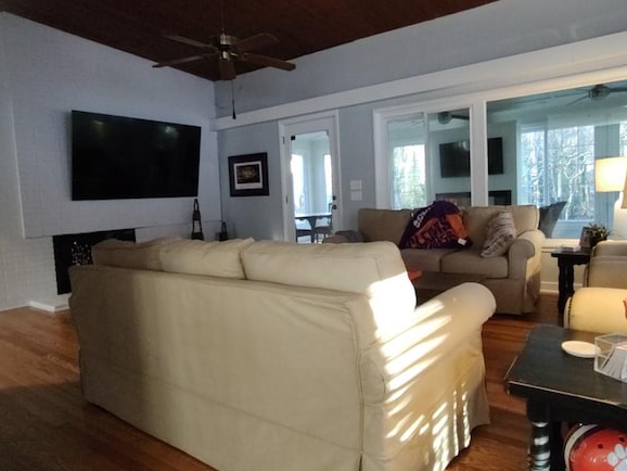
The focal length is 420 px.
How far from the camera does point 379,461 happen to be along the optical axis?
1.25 metres

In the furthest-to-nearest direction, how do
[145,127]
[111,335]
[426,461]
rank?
[145,127]
[111,335]
[426,461]

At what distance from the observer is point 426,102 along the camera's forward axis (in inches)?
191

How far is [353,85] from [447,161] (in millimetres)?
1532

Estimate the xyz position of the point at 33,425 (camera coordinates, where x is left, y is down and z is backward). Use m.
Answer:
(1.46, 0.99, -2.22)

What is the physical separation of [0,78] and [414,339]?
5.22 metres

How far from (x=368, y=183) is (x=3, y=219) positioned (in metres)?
4.14

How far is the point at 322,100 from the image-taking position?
5427 millimetres

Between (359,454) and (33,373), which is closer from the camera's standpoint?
(359,454)

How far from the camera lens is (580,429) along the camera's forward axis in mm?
1251

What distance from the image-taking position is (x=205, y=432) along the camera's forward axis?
5.72 feet

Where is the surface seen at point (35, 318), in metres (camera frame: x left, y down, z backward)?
(2.81, 0.84, -4.29)

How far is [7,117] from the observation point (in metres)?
4.52

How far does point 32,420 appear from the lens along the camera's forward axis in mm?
2272

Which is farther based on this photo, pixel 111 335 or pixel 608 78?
pixel 608 78

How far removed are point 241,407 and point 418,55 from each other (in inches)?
171

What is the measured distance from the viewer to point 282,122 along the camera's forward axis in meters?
6.00

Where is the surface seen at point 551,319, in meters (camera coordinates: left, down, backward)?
(-1.96, 0.69, -3.38)

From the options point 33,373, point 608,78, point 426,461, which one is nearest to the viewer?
point 426,461

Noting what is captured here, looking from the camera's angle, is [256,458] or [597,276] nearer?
[256,458]

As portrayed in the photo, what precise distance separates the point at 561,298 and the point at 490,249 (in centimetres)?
75

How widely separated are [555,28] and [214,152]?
489 cm

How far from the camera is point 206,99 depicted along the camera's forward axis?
6.57 meters
